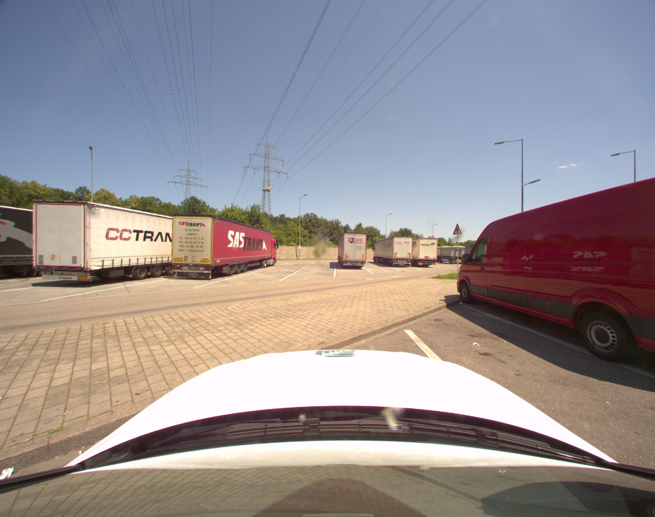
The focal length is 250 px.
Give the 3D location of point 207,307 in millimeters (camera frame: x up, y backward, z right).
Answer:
(-1333, -6561, -3346)

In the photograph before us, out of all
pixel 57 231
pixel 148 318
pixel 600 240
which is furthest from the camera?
pixel 57 231

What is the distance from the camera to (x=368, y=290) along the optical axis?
398 inches

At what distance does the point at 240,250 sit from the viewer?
63.5ft

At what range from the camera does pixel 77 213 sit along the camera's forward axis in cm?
1138

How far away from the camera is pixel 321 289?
11.3 meters

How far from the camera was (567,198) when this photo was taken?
4347mm

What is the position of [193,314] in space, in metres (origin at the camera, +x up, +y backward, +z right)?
(-1.37, -5.87, -3.33)

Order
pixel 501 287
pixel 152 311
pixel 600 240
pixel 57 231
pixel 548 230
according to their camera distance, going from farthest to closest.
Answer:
pixel 57 231, pixel 152 311, pixel 501 287, pixel 548 230, pixel 600 240

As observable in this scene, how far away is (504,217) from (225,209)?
4369cm

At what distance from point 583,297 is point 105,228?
692 inches

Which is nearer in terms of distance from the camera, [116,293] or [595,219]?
[595,219]

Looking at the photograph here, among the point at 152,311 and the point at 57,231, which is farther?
the point at 57,231

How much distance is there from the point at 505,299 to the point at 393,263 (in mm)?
26537

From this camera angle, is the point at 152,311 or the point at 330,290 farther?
the point at 330,290

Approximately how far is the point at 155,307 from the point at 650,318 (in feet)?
33.8

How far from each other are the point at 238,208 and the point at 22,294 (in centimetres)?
3822

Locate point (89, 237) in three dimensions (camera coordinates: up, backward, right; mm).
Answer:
(893, -11536, -11436)

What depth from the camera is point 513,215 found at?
5.84 metres

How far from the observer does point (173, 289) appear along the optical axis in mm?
11641

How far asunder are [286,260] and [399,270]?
82.2 feet

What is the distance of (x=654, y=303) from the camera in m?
2.96

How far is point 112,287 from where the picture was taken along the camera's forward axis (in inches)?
472
